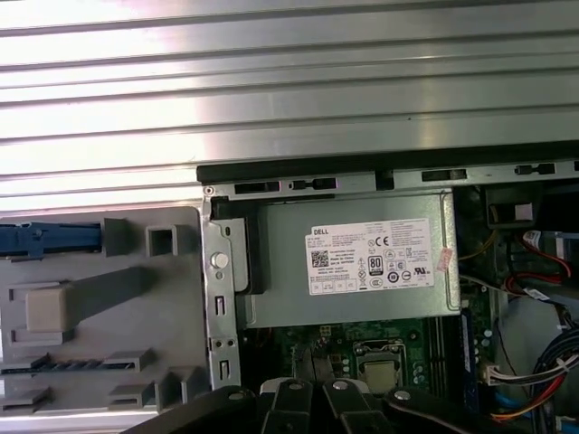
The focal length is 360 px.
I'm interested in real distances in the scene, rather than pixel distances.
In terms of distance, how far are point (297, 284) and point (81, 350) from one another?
288 mm

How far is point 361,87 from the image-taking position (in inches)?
14.97

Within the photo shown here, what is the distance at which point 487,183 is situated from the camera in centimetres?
21.2

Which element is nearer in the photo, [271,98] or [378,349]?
[378,349]

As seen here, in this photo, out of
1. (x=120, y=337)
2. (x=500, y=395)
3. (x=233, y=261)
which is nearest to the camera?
(x=233, y=261)

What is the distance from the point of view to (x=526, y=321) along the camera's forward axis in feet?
1.20

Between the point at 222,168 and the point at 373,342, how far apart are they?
9.63 inches

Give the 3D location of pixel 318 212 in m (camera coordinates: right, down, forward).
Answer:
(0.018, -0.006, 0.221)

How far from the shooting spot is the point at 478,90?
378 mm

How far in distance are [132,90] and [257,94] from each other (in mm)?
136

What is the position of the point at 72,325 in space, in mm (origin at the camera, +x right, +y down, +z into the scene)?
(-150, 72, 245)

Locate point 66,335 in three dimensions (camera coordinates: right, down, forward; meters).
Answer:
(-0.232, 0.120, 0.369)

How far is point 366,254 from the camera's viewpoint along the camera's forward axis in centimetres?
22.1

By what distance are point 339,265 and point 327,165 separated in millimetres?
61

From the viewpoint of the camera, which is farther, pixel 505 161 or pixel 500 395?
pixel 500 395

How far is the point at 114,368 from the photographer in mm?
352

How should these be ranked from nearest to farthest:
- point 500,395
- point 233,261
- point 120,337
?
point 233,261, point 500,395, point 120,337

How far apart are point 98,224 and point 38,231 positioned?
3.34 inches

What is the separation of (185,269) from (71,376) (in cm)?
16.6

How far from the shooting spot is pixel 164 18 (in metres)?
0.38

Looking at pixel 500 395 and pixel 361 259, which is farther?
pixel 500 395

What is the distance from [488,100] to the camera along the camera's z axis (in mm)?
378

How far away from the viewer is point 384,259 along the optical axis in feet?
0.72
